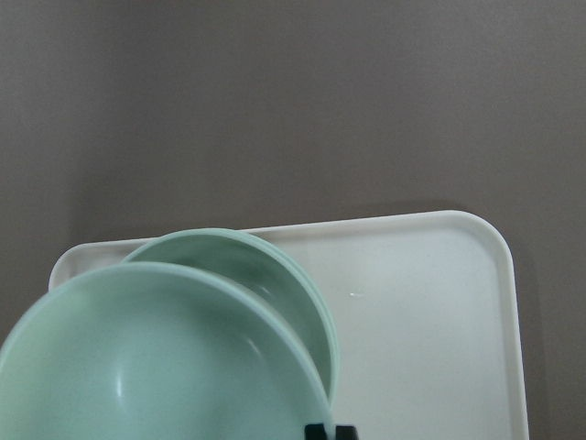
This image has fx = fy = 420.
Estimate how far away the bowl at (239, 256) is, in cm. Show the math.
Actual size ≈ 13.2 cm
Edges: (170, 234), (338, 348)
Apparent size = √((338 − 170)² + (348 − 234)²) = 203 px
Depth = focal length × actual size ÷ apparent size = 420 × 13.2 ÷ 203 = 27.3 cm
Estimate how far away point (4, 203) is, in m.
0.322
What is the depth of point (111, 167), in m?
0.304
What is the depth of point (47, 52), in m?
0.314
